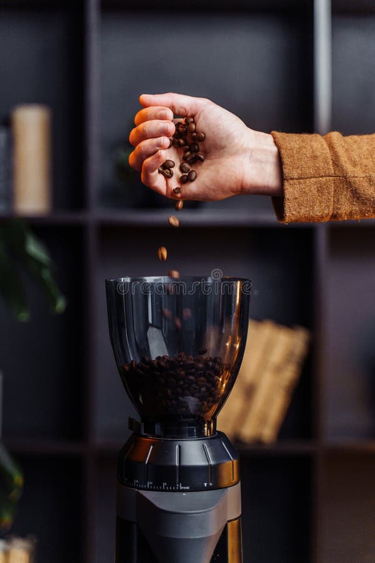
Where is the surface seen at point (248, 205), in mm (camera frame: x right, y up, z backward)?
(193, 241, -2158)

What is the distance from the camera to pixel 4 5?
2.11 meters

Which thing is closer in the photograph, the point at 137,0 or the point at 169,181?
the point at 169,181

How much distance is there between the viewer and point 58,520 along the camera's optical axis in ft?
7.06

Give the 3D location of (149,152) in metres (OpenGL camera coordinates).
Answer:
(-0.05, 0.18, -0.97)

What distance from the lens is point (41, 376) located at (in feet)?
7.07

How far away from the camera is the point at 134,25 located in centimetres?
212

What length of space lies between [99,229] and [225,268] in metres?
0.42

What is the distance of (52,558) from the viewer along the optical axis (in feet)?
6.93

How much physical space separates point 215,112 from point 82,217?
93 cm

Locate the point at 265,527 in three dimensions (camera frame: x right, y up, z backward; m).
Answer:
(0.25, -0.78, -2.17)

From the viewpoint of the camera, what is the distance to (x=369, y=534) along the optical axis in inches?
85.6

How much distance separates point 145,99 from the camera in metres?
0.98

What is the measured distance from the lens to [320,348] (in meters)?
1.92

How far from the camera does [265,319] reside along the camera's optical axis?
2.15m

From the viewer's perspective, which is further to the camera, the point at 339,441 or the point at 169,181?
the point at 339,441

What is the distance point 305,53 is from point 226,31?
0.85 feet

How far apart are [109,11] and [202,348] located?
1.61 metres

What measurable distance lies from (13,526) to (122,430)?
47cm

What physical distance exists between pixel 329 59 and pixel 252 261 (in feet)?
2.17

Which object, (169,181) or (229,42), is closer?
(169,181)
